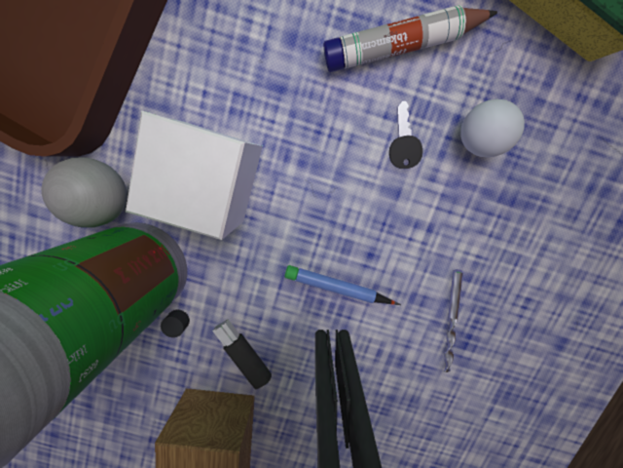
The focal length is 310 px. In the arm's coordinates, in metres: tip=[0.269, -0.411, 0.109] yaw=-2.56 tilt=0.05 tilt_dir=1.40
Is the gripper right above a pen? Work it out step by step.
Pen: pixel (337, 286)
Going straight down, the gripper lands at: (327, 279)
Offset right in the picture ≈ 0.006 m
Offset up in the picture ≈ -0.004 m
Picture right, in the arm's axes = (cos(yaw), sin(yaw)) = (cos(-2.56), sin(-2.56)) = (-0.836, -0.549)
Picture up, in the arm's axes = (-sin(yaw), cos(yaw)) = (0.549, -0.836)
Move = offset right × picture right + offset up × picture up = 0.006 × (-0.836, -0.549) + (-0.004) × (0.549, -0.836) = (-0.007, 0.000) m
Target = tip + move = (0.269, -0.411) + (-0.007, 0.000) = (0.262, -0.411) m
Length of the move = √((-0.007)² + 0.000²) = 0.007 m
Lined up (within 0.02 m)? 0.007 < 0.02, so yes
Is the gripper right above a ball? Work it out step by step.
Ball: pixel (493, 128)
Going straight down, the gripper lands at: (327, 279)
Offset right in the picture ≈ 0.087 m
Offset up in the picture ≈ 0.098 m
Picture right, in the arm's axes = (cos(yaw), sin(yaw)) = (cos(-2.56), sin(-2.56)) = (-0.836, -0.549)
Picture up, in the arm's axes = (-sin(yaw), cos(yaw)) = (0.549, -0.836)
Move = offset right × picture right + offset up × picture up = 0.087 × (-0.836, -0.549) + 0.098 × (0.549, -0.836) = (-0.019, -0.130) m
Target = tip + move = (0.269, -0.411) + (-0.019, -0.130) = (0.250, -0.541) m
Length of the move = √((-0.019)² + (-0.130)²) = 0.131 m
Lined up (within 0.02 m)? 0.131 ≥ 0.02, so no
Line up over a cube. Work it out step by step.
Cube: pixel (191, 175)
Going straight down, the gripper lands at: (327, 279)
Offset right in the picture ≈ -0.071 m
Offset up in the picture ≈ 0.073 m
Picture right, in the arm's axes = (cos(yaw), sin(yaw)) = (cos(-2.56), sin(-2.56)) = (-0.836, -0.549)
Picture up, in the arm's axes = (-sin(yaw), cos(yaw)) = (0.549, -0.836)
Move = offset right × picture right + offset up × picture up = -0.071 × (-0.836, -0.549) + 0.073 × (0.549, -0.836) = (0.099, -0.022) m
Target = tip + move = (0.269, -0.411) + (0.099, -0.022) = (0.368, -0.433) m
Length of the move = √(0.099² + (-0.022)²) = 0.101 m
Lined up before moving (within 0.02 m)? 0.101 ≥ 0.02, so no
